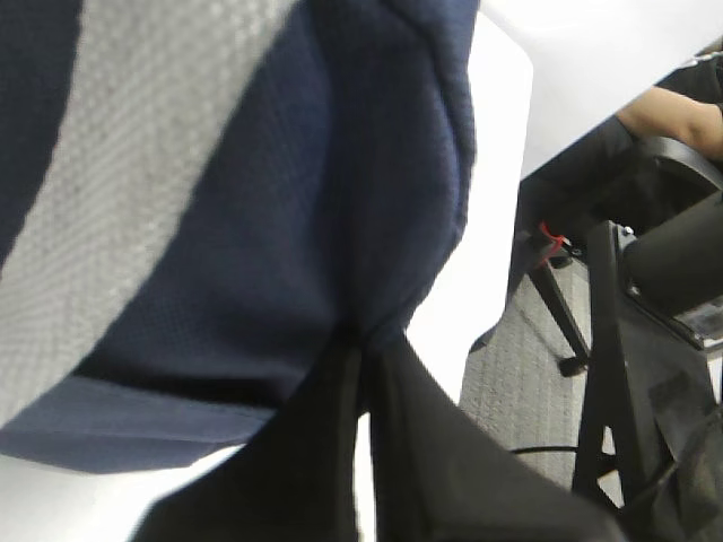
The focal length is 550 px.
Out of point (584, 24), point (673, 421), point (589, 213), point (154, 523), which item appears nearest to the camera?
point (154, 523)

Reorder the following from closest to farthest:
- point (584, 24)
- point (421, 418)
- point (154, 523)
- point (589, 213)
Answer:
point (154, 523) < point (421, 418) < point (584, 24) < point (589, 213)

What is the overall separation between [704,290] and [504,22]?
357 millimetres

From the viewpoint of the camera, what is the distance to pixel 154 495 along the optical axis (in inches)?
7.99

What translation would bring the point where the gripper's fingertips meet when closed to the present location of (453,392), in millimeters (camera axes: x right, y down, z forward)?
(48, 46, 187)

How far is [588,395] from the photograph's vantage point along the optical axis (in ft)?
1.36

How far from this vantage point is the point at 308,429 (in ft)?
0.26

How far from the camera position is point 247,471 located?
6.7 cm

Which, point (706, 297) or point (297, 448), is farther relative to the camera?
point (706, 297)

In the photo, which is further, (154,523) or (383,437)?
(383,437)

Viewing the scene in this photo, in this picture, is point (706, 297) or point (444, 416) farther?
point (706, 297)

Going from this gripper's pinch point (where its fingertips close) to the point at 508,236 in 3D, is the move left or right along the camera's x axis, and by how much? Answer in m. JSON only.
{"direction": "right", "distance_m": 0.110}

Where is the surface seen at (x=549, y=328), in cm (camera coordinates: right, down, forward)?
(61.3, 24.6, 182.1)

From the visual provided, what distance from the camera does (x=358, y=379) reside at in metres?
0.10

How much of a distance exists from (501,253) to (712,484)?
229 mm

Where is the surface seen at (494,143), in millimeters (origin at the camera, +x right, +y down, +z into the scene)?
(114, -93, 477)

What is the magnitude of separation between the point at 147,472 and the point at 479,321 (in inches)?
8.44

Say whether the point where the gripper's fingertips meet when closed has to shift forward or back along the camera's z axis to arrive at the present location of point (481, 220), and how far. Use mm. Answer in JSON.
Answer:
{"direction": "forward", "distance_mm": 290}

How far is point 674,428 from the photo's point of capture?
416 mm

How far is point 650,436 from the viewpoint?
1.316ft

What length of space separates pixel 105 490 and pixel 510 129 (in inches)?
16.96

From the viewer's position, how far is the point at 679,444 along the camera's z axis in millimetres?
411

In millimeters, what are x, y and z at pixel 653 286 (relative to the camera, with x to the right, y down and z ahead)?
(243, 28, 467)

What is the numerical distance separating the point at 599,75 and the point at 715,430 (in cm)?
43.5

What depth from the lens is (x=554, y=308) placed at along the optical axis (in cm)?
175.3

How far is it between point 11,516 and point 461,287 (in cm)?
26.0

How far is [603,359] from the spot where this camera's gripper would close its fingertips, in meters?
0.34
